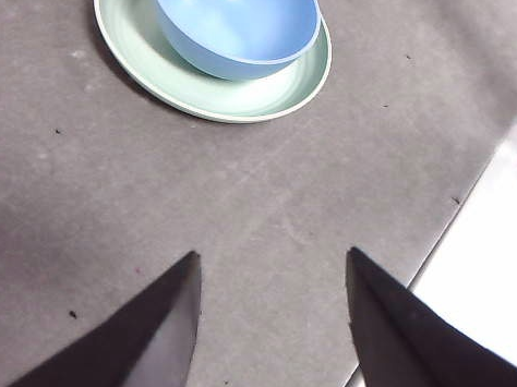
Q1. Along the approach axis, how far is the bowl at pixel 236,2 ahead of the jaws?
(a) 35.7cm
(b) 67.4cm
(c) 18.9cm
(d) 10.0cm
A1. a

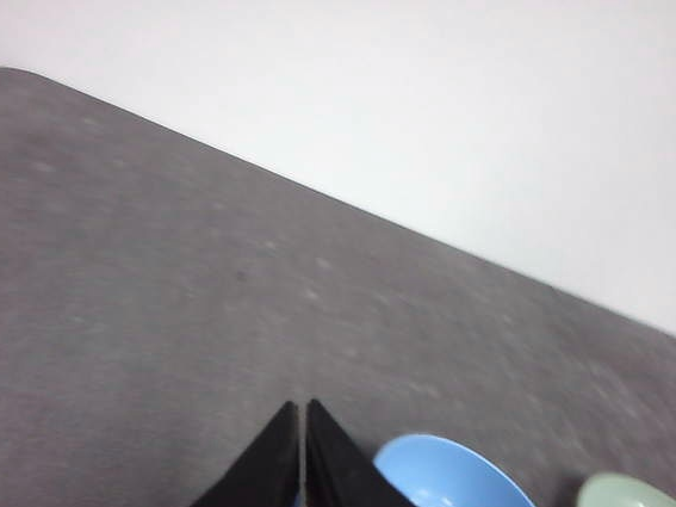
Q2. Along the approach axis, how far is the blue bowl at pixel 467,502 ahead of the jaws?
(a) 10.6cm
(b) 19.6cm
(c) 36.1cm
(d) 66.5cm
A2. b

